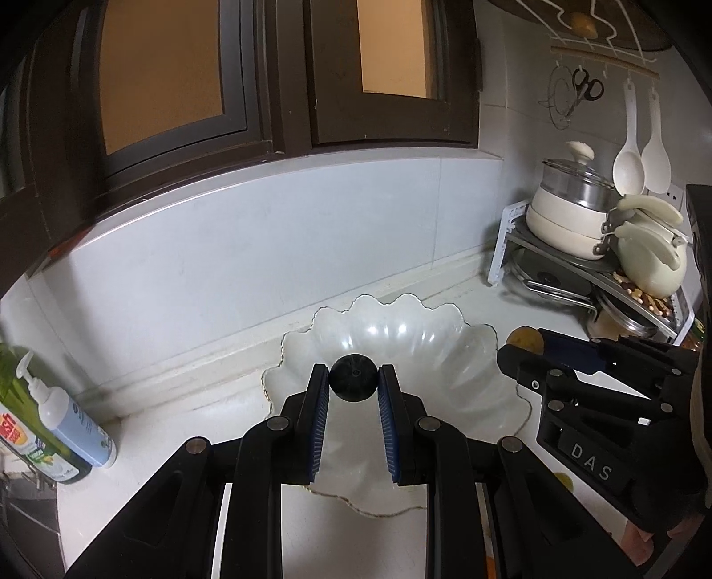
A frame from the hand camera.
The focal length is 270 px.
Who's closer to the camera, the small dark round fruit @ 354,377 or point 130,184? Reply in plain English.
Looks like the small dark round fruit @ 354,377.
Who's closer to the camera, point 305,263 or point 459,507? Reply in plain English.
Looks like point 459,507.
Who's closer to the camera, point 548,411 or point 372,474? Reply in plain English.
Looks like point 548,411.
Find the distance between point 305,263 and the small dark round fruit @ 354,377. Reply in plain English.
That's roughly 25.0 centimetres.
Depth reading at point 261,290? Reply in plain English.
Around 33.2 centimetres.
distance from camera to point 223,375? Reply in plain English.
Around 34.7 centimetres.
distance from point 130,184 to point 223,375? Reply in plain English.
roughly 31.6 centimetres
